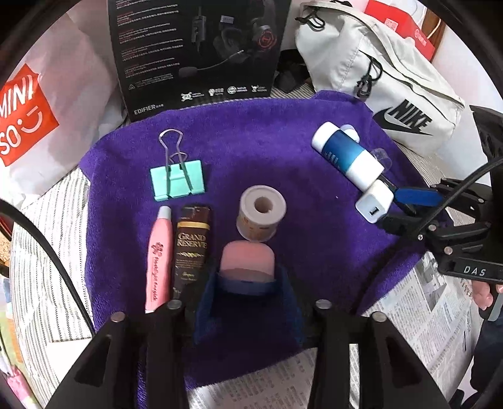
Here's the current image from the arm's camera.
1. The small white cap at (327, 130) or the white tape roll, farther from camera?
the small white cap
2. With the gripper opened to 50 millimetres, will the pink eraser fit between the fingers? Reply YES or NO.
YES
